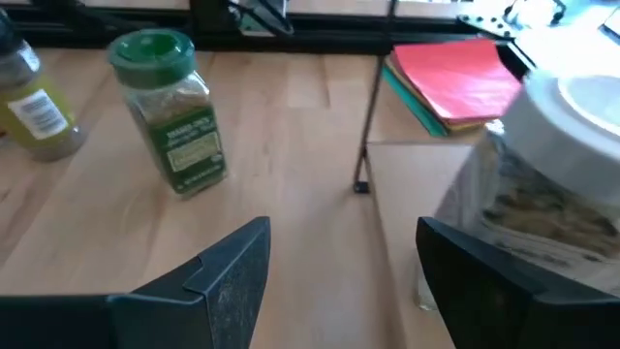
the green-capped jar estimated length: 11 cm
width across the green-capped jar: 4 cm
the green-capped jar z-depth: 18 cm
